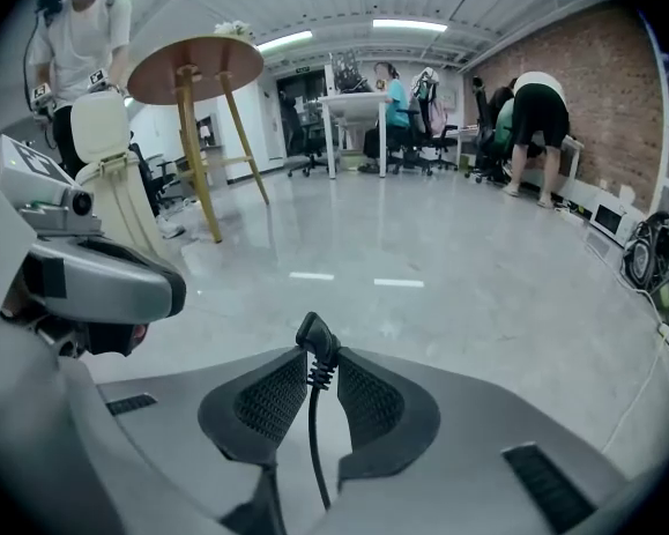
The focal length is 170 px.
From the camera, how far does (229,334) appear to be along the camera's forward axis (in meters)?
0.267

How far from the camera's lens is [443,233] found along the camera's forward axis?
52.4cm

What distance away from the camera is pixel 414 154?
1.868 m

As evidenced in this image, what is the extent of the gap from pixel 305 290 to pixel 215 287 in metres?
0.231

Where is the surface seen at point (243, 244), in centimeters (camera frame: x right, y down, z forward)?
(-31.1, -7.8, 54.9)

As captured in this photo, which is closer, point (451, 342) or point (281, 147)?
point (451, 342)

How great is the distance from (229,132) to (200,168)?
3.099 meters

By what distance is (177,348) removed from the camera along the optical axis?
0.235 metres

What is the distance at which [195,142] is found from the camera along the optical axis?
433 millimetres

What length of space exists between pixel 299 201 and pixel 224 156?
279.0cm

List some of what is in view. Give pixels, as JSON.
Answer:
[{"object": "cable", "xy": [318, 335]}]

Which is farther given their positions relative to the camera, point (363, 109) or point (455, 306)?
point (363, 109)

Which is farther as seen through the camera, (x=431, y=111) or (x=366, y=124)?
(x=366, y=124)

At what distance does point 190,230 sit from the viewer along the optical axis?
76.4 centimetres

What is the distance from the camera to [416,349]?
0.767ft

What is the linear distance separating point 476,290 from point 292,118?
2.651m

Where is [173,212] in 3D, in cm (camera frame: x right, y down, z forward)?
(-171.1, -58.7, 139.7)

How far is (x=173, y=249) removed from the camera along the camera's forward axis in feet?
1.946
